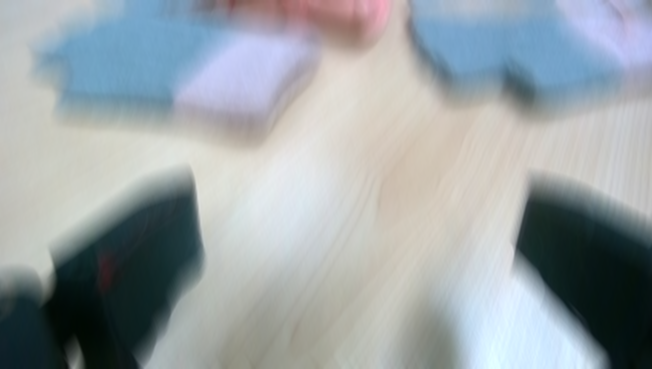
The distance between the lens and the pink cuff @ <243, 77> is 17 centimetres.
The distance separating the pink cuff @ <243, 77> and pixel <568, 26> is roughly 21 centimetres.
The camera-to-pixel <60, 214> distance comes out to 13 centimetres.
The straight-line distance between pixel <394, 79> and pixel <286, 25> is 9 centimetres.
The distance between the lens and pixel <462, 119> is 18 centimetres.
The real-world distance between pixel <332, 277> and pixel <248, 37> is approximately 15 centimetres.
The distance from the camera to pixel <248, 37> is 19 centimetres.
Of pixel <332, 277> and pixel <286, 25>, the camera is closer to pixel <332, 277>.
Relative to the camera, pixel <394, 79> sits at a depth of 20 centimetres.
